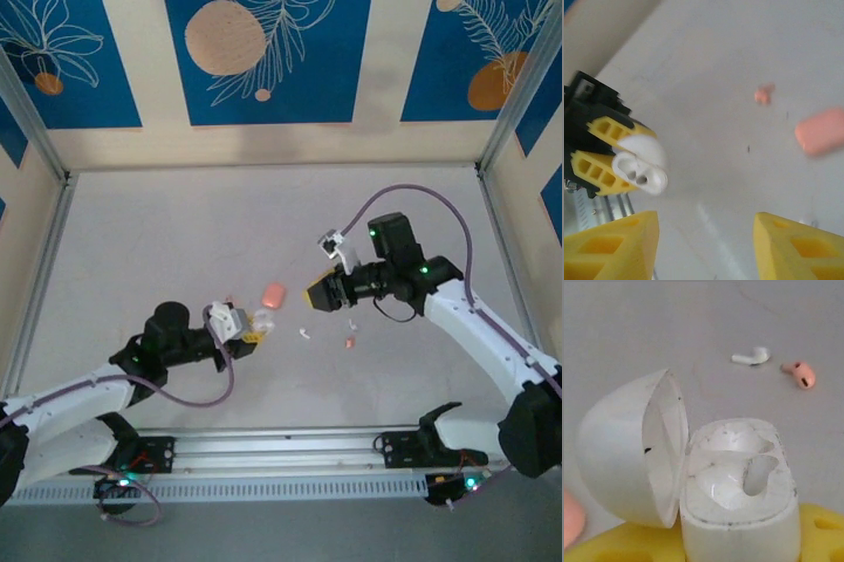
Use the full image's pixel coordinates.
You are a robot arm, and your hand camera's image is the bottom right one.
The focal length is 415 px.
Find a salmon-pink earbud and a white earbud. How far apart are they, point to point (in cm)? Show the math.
Salmon-pink earbud: at (800, 374), depth: about 31.0 cm
White earbud: at (753, 360), depth: about 34.1 cm
Offset in the image plane: about 3.6 cm
Depth offset = 34.1 - 31.0 = 3.1 cm
Total distance = sqrt(offset in the image plane^2 + depth offset^2) = sqrt(3.6^2 + 3.1^2) = 4.8 cm
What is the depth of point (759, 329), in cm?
37.4
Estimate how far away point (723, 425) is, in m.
0.086
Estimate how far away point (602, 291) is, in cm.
43.6
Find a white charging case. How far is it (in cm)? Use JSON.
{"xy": [740, 525], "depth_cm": 6.1}
